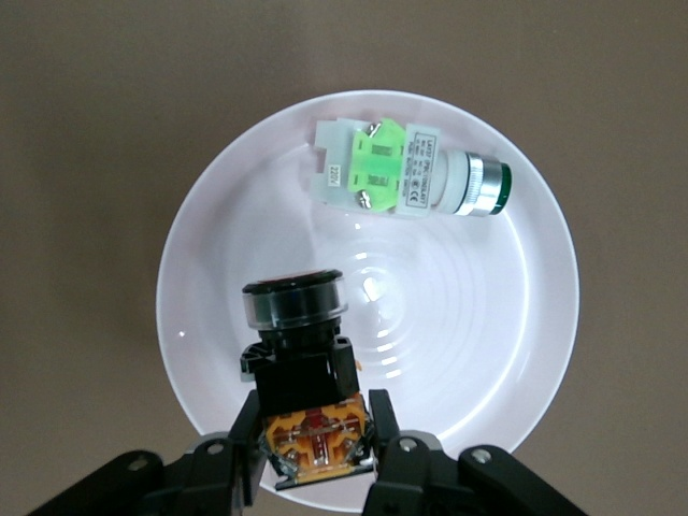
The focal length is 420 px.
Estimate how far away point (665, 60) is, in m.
0.202
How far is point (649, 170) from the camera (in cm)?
20.7
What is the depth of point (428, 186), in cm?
16.6
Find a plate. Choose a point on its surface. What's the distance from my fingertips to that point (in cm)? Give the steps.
Where the fingertips would meet: at (319, 411), depth ≈ 16.4 cm
Plate: at (459, 321), depth ≈ 20.0 cm
Forward = object depth − fingertip depth = 20.0 − 16.4 = 3.6 cm
Right of the fingertips ≈ 6.5 cm
Down from the fingertips ≈ -3.0 cm
Straight-line distance = √(forward² + right² + down²) = √(3.6² + 6.5² + (-3.0)²) = 8.0 cm
